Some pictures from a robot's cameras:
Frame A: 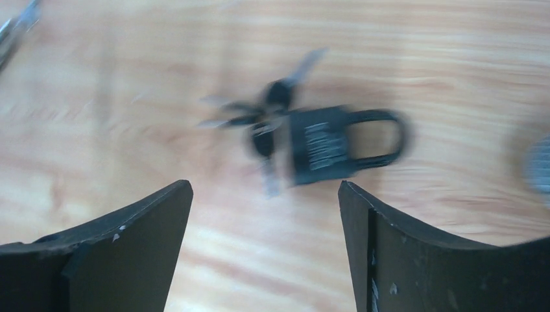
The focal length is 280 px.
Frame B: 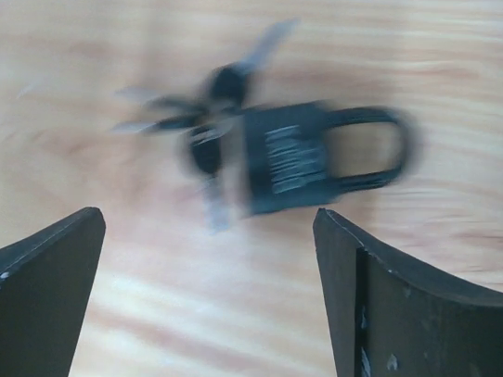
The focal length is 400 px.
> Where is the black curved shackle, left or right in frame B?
Right
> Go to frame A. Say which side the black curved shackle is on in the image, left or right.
Right
